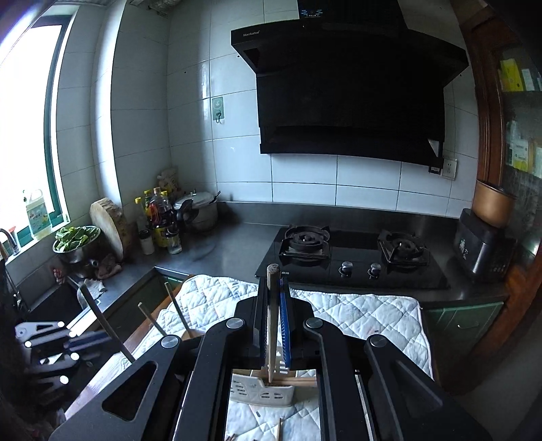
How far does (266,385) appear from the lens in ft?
0.814

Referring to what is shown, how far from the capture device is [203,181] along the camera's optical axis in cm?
115.7

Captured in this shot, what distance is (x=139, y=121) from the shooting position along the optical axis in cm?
84.1

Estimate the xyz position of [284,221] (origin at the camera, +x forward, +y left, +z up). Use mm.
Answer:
(1095, -73, 53)

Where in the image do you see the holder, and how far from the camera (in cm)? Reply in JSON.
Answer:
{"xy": [267, 389], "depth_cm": 25.6}

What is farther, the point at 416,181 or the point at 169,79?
the point at 169,79

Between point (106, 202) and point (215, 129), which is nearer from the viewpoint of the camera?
point (106, 202)

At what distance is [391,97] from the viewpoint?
63.8 cm

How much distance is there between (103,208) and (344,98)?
1.120 meters

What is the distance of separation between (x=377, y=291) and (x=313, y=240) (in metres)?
0.341

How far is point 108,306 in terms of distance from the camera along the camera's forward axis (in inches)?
21.34

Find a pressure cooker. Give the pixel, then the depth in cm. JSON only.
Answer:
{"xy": [200, 210], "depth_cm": 98.9}

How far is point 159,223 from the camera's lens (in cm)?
86.8

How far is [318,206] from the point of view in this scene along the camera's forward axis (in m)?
1.018

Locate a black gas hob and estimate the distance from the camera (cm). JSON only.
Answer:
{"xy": [352, 262], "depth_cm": 75.9}

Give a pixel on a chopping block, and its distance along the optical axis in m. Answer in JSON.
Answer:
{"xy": [110, 224], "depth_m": 0.688}

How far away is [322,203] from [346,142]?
335mm

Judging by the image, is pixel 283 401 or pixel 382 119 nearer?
pixel 283 401

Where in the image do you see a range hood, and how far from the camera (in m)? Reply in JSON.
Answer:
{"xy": [349, 88], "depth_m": 0.678}

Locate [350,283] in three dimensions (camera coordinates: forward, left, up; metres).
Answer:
(0.647, -0.267, -0.174)

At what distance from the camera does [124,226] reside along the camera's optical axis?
72.2 cm

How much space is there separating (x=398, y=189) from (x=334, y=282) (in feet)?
1.982

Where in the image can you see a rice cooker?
(481, 251)
